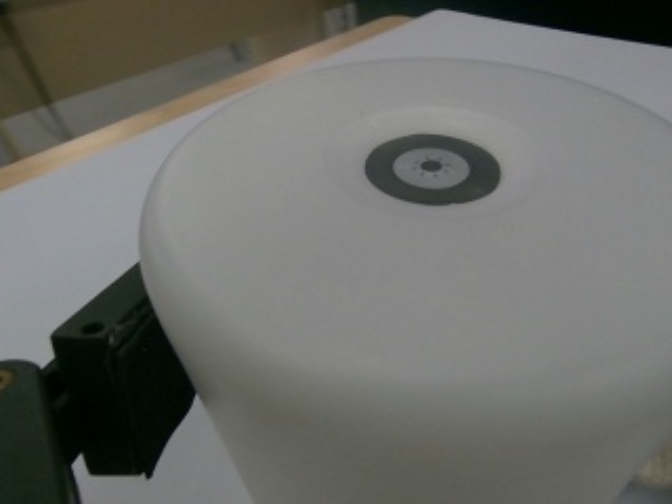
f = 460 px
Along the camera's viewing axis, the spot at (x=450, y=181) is 6.7 cm out.
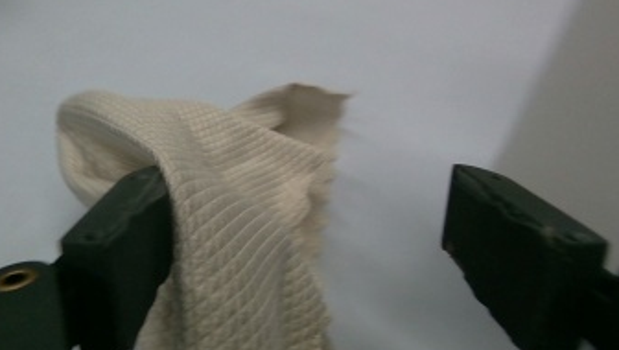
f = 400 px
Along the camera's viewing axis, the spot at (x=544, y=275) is 7.2 cm out.
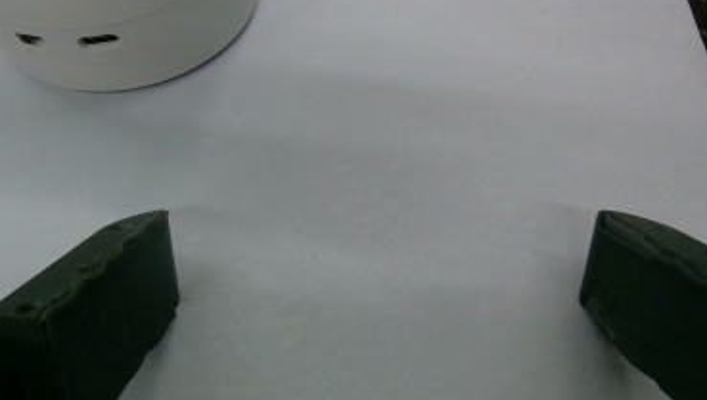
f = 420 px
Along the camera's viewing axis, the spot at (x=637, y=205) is 11.6 cm out.
